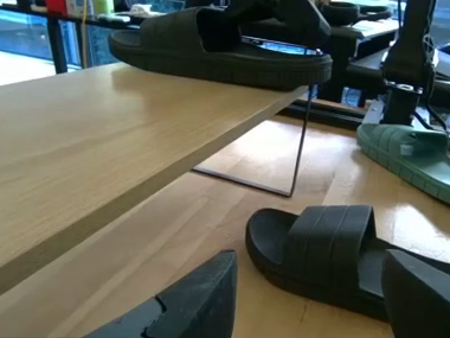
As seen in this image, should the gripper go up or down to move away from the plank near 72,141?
down
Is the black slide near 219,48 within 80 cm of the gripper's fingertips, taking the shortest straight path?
yes
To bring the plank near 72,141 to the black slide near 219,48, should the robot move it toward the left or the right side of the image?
right
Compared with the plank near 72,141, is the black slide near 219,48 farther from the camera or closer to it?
farther
